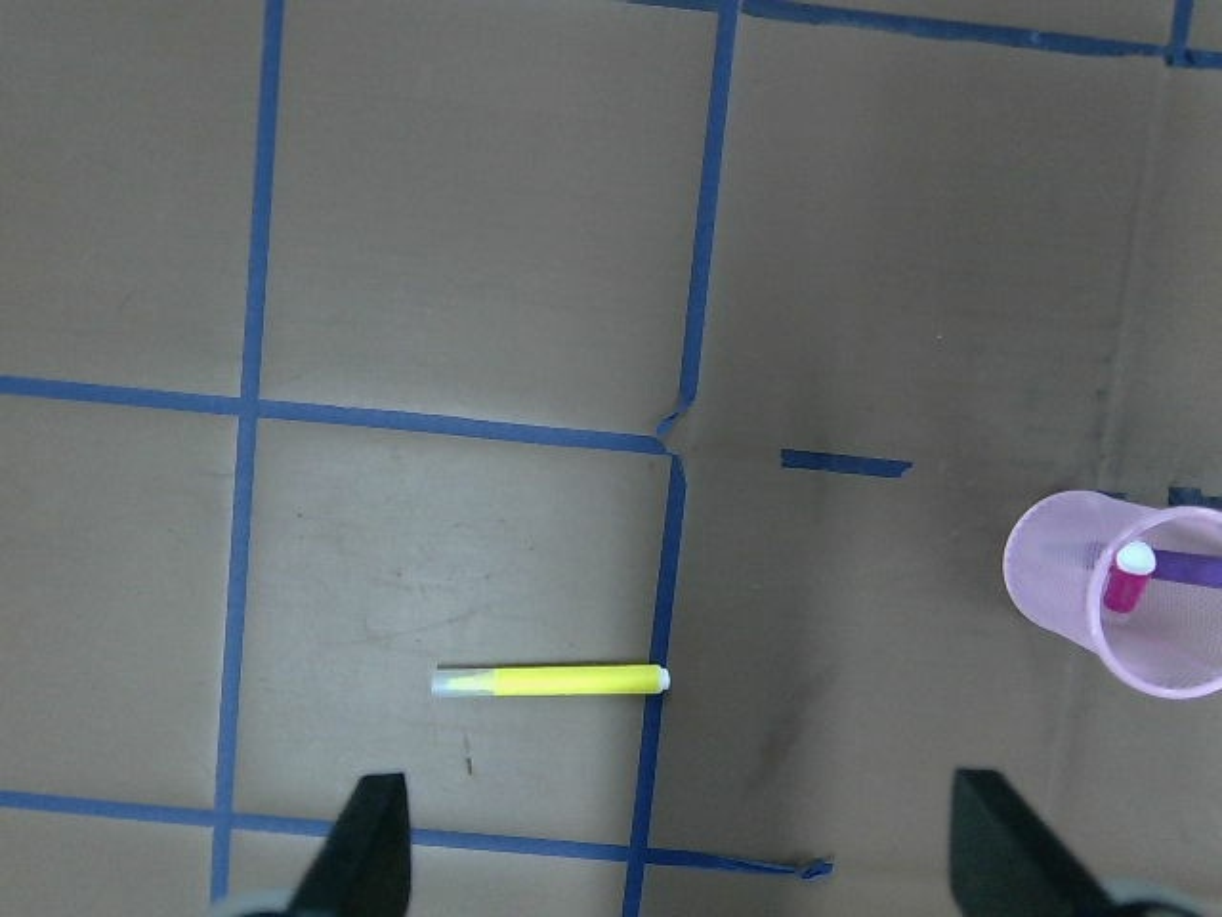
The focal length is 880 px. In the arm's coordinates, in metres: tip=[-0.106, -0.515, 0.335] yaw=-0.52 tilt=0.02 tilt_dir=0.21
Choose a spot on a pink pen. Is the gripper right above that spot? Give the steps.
Pink pen: at (1131, 572)
Where the gripper would land: (627, 511)
Offset right in the picture ≈ 0.230 m
Offset up in the picture ≈ -0.016 m
Picture right, in the arm's axes = (cos(yaw), sin(yaw)) = (cos(-0.52), sin(-0.52)) = (0.868, -0.497)
Picture up, in the arm's axes = (-sin(yaw), cos(yaw)) = (0.497, 0.868)
Move = offset right × picture right + offset up × picture up = 0.230 × (0.868, -0.497) + (-0.016) × (0.497, 0.868) = (0.192, -0.128) m
Target = tip + move = (-0.106, -0.515) + (0.192, -0.128) = (0.086, -0.643) m
Length of the move = √(0.192² + (-0.128)²) = 0.231 m
Lined up (within 0.02 m)? 0.231 ≥ 0.02, so no
